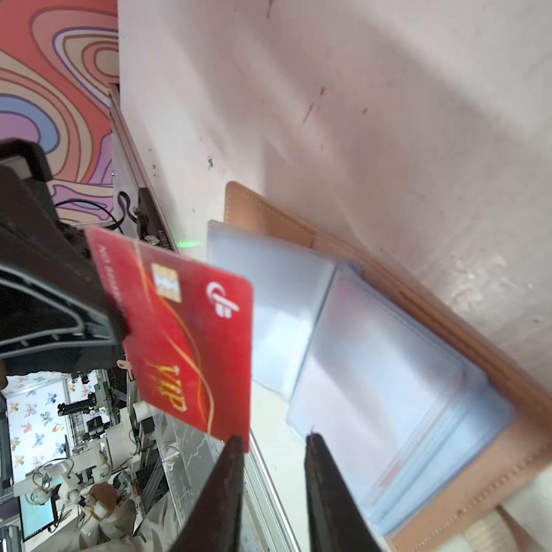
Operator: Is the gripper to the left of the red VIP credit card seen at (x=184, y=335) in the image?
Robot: No.
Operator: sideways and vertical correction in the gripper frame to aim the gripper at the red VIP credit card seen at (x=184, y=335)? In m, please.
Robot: 0.027 m left / 0.028 m up.
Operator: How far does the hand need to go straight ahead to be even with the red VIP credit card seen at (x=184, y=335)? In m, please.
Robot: 0.018 m forward.
